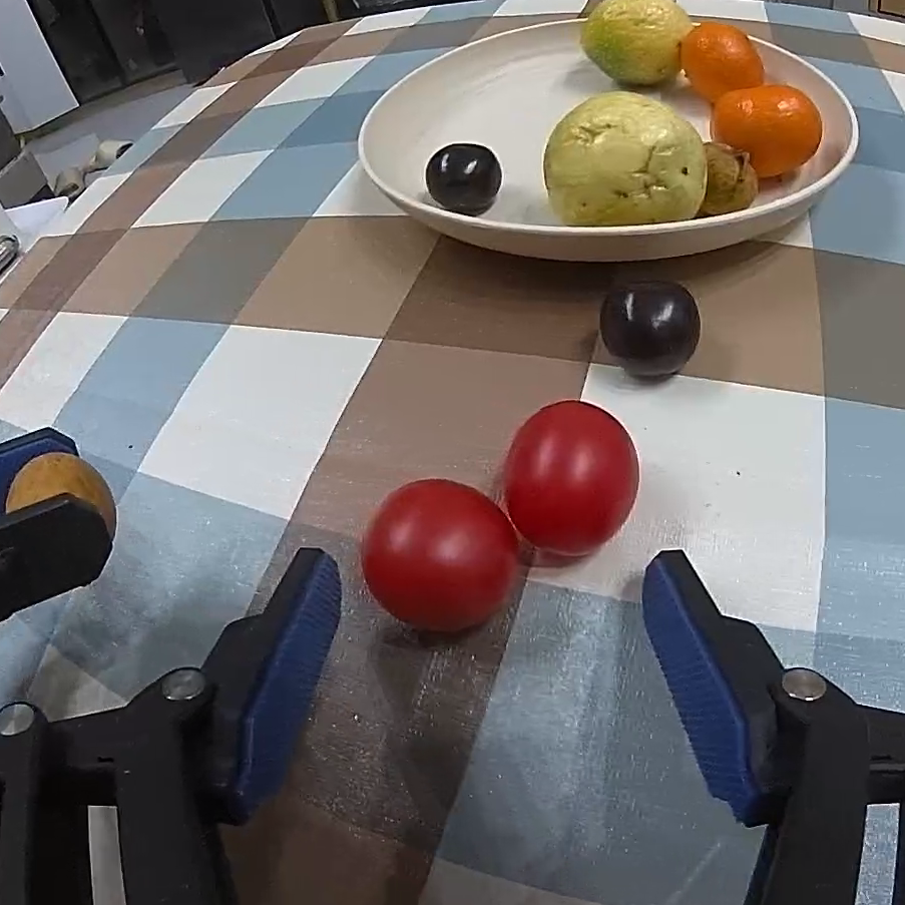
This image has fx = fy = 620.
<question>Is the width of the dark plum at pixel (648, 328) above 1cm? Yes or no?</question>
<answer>yes</answer>
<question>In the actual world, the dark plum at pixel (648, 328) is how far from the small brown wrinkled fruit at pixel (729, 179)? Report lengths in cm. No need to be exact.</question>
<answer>7cm</answer>
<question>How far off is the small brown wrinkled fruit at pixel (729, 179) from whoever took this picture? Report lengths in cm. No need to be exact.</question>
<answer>17cm</answer>
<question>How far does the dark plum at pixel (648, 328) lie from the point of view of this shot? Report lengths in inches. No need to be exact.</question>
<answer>6in</answer>
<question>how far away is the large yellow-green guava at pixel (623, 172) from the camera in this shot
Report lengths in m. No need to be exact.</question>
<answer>0.15m</answer>
